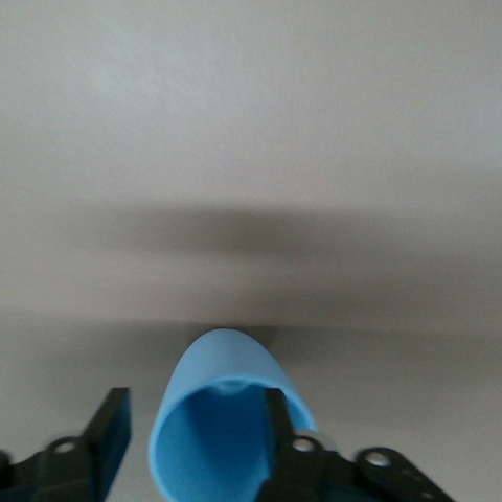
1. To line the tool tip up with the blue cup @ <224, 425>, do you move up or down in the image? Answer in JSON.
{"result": "down"}
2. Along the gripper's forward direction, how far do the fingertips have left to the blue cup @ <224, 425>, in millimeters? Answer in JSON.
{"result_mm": 89}
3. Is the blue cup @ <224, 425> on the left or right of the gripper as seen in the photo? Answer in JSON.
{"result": "right"}
